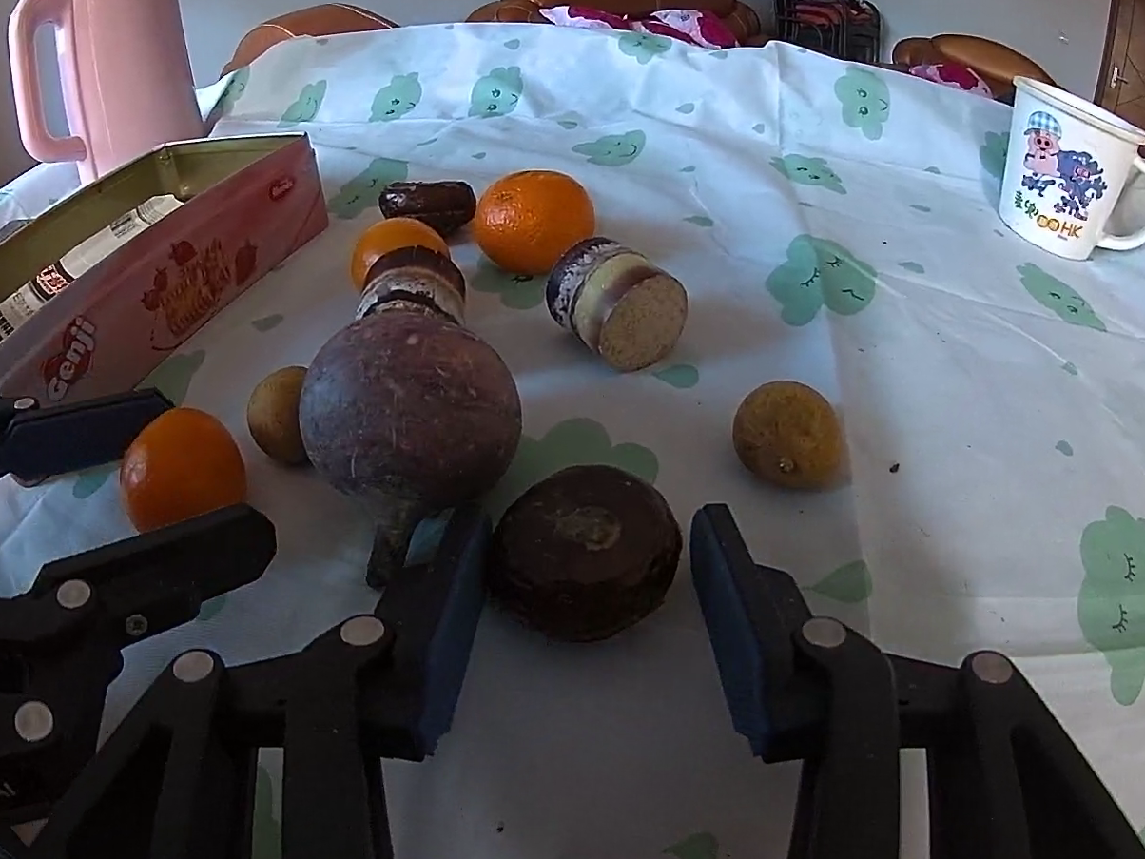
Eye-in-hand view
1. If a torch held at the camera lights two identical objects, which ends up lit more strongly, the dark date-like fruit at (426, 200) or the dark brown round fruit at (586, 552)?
The dark brown round fruit
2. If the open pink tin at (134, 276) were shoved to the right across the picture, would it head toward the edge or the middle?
The middle
